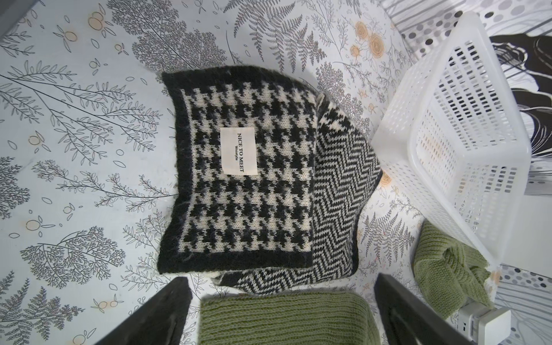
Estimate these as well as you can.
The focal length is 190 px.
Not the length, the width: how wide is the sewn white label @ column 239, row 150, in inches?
Approx. 1.6 in.

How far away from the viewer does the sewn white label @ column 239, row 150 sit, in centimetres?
Approx. 21.2 cm.

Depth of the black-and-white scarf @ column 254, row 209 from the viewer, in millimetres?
Approx. 214 mm.

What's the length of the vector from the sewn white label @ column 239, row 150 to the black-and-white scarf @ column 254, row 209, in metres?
Approx. 0.063 m.

